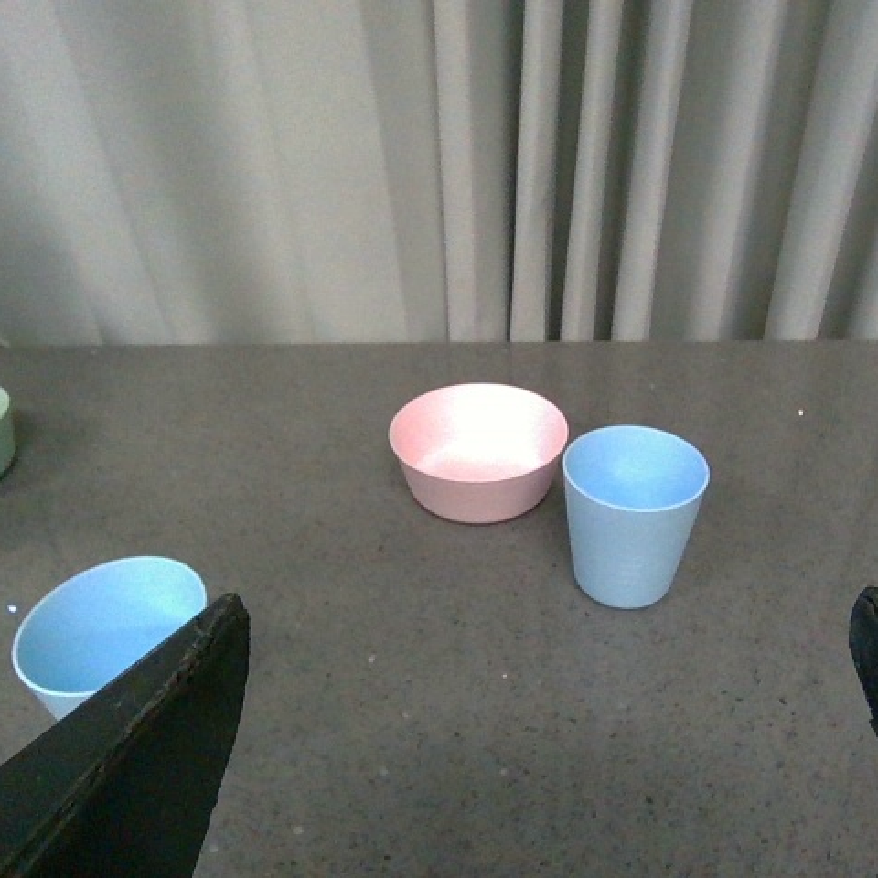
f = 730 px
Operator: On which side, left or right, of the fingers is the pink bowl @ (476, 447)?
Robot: Left
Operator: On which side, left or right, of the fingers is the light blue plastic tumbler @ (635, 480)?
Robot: Right
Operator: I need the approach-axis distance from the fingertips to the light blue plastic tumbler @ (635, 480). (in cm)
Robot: 29 centimeters
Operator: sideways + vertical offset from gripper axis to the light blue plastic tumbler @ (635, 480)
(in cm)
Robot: Right 8 centimeters; down 16 centimeters
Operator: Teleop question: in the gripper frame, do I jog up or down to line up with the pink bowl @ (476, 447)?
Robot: Down
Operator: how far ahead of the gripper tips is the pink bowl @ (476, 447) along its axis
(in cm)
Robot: 39 centimeters
